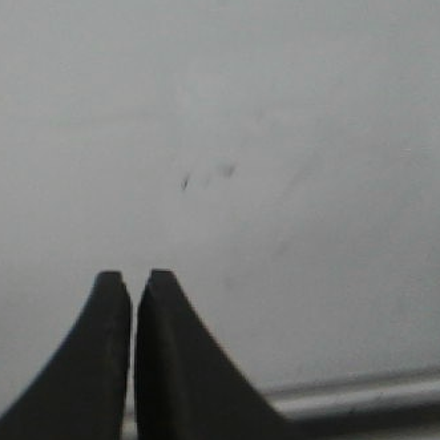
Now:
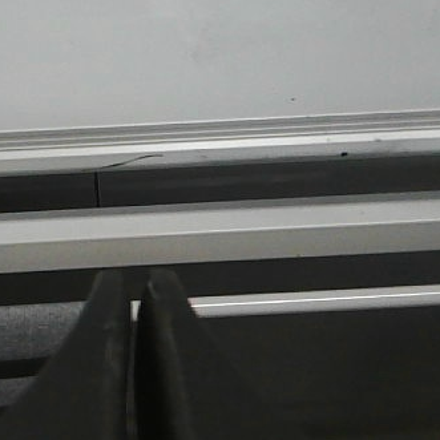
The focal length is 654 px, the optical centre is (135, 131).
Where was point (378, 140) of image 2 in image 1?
[379, 396]
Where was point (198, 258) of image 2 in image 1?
out of view
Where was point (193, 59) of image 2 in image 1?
hidden
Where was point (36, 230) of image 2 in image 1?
out of view
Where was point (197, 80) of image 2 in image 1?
hidden
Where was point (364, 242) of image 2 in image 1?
out of view
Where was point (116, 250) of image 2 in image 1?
out of view
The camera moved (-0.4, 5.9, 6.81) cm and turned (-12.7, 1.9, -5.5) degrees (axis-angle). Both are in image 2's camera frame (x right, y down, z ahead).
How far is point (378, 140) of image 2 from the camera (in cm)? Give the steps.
In image 1: (379, 396)
Lens distortion: small
Corrected for the turn = (379, 396) rotated by (12.7, -1.9, 5.5) degrees = (322, 256)
Parallax in y = 256 - 140 = 116 px
Pixels from centre = 256 - 131 = 125 px
Depth = (focal length × move down - pixels from centre × move ahead) / parallax = (654 × 5.9 - 125 × 6.81) / 116 = (3858.6 - 851.25) / 116 = 3007.35 / 116 = 25.9 cm
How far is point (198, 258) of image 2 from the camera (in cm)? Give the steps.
In image 1: out of view, so can't triangulate
Depth ≈ 29.9 cm
